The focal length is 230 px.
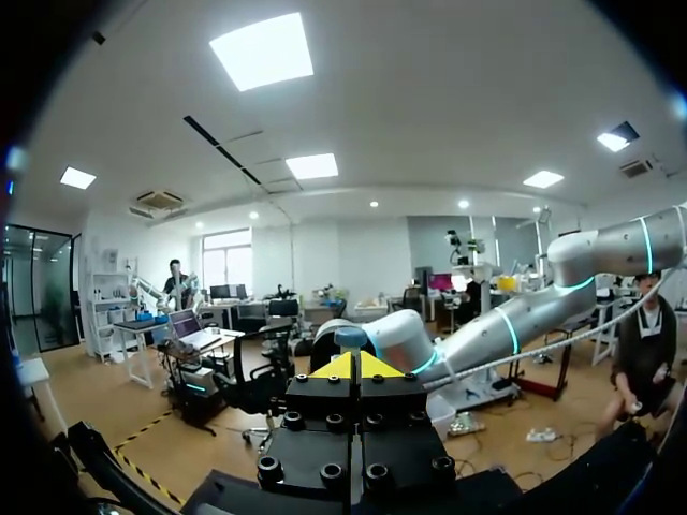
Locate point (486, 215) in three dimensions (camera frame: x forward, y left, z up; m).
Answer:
(4.951, -3.337, 1.352)

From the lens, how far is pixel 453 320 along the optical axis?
418.3 centimetres

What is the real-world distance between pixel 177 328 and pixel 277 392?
3.279 feet

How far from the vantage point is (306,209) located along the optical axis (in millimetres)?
4156

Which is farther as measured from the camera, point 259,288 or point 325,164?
point 259,288

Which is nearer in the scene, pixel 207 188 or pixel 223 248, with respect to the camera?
pixel 207 188

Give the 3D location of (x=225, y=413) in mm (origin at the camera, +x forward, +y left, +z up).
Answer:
(1545, 1188, -1342)

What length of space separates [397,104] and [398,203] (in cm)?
258.5

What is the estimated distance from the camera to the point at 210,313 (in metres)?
4.241

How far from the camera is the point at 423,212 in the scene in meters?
4.846

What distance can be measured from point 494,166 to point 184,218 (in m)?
5.400

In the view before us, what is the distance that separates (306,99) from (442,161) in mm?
1975

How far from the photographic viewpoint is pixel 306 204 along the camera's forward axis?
3.855 m

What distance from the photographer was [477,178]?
10.147 ft

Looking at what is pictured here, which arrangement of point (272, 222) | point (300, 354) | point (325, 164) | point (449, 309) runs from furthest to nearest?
point (272, 222) > point (449, 309) > point (325, 164) > point (300, 354)

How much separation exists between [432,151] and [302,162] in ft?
5.209

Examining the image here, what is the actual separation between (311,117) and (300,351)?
7.348ft

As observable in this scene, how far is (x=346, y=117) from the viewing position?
176.0cm

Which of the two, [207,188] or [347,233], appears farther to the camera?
[347,233]

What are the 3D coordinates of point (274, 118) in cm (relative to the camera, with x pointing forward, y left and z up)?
(162.5, 71.6, 134.4)

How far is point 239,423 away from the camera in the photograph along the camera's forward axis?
144.6 centimetres

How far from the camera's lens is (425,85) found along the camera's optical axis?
129.9cm

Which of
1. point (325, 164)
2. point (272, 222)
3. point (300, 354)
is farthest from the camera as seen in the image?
point (272, 222)
